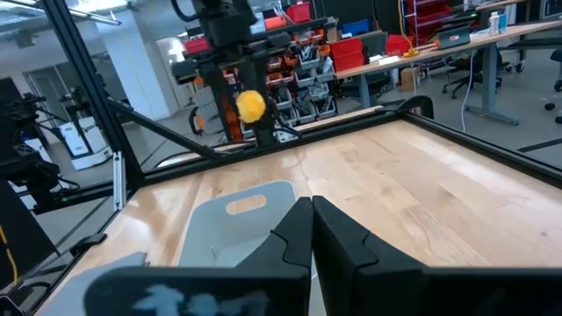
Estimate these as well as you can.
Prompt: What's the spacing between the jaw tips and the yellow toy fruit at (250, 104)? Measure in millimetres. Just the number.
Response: 335

